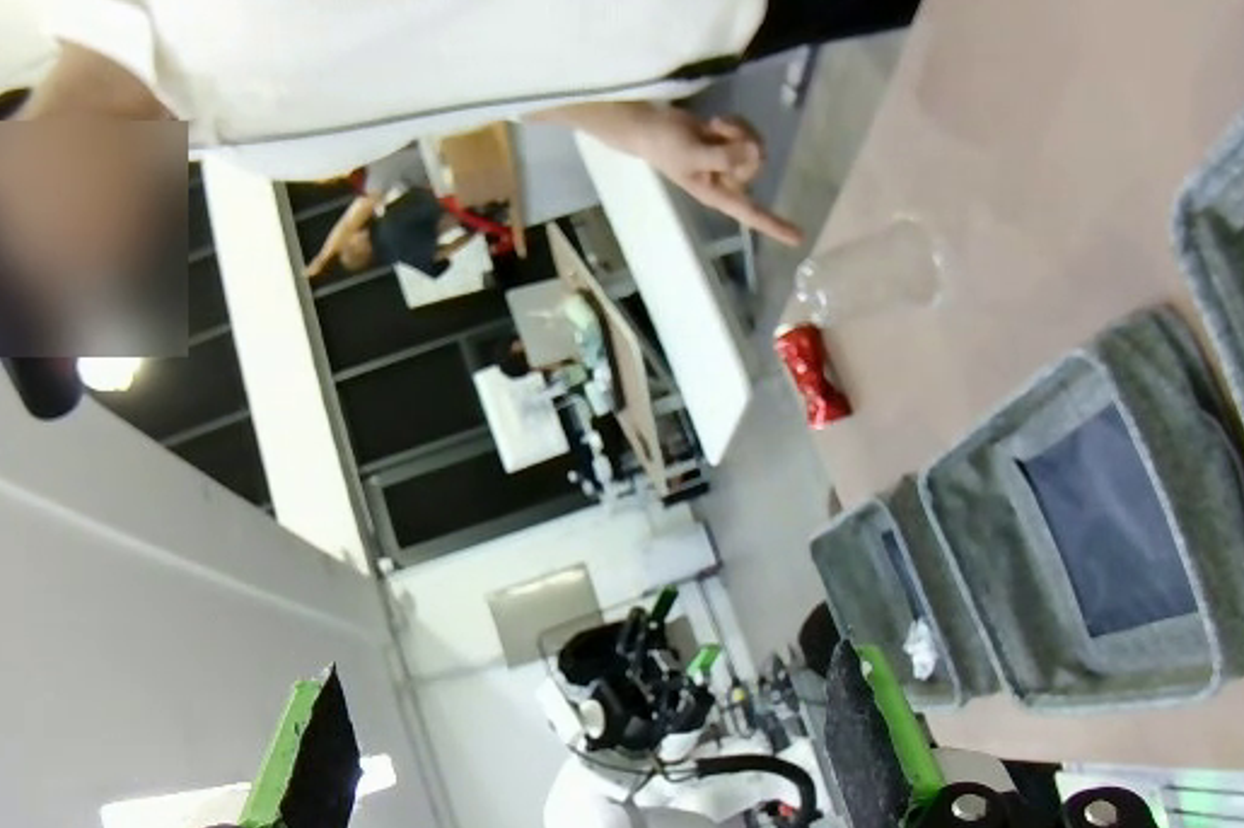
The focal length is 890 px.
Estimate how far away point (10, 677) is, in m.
1.902
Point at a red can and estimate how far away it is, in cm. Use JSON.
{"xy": [798, 351], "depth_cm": 99.6}
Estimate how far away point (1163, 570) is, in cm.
50.1
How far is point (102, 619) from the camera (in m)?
2.442
